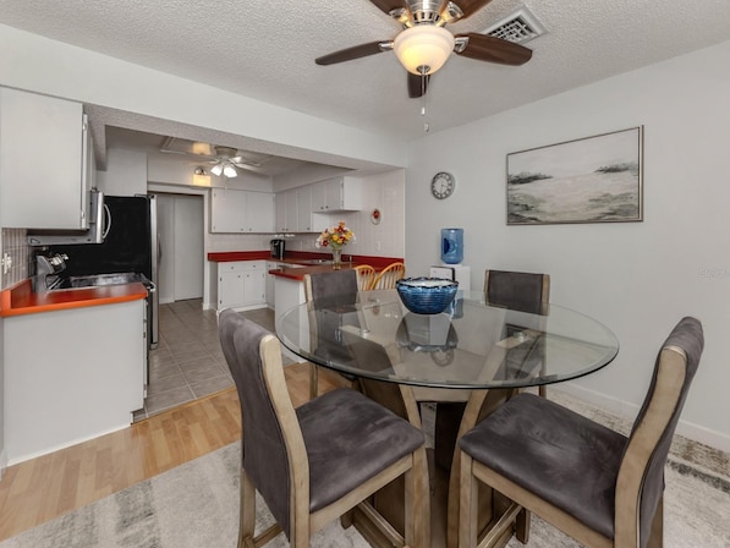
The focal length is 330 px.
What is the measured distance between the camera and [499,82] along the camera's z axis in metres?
2.42

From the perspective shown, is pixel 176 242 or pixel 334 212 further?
pixel 176 242

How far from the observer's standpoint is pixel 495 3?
1.61 metres

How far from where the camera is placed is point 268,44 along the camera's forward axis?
190cm

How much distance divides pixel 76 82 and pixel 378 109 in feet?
6.86

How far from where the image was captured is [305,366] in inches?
125

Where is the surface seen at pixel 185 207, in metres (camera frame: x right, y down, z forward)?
(-3.35, -1.24, 5.98)

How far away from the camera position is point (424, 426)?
7.29 feet

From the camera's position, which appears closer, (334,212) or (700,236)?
(700,236)

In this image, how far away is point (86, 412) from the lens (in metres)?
1.97

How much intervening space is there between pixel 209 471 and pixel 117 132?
3465 millimetres

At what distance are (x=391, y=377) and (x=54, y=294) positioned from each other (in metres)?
2.38

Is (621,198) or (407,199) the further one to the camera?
(407,199)

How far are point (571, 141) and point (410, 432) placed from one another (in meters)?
2.55

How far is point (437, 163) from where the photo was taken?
3.55 meters

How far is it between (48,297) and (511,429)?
2.65 metres

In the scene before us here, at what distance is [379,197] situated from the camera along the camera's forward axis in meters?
4.33

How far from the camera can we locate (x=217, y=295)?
5362 millimetres

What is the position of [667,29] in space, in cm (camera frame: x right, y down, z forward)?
(164, -133, 185)

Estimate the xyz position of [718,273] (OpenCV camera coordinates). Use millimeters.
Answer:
(2129, -3, 2058)

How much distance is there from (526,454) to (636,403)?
1964 mm

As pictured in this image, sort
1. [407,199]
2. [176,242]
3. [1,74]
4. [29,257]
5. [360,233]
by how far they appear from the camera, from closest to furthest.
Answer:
[1,74] → [29,257] → [407,199] → [360,233] → [176,242]

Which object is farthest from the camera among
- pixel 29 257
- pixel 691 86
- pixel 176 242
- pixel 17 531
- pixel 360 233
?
pixel 176 242
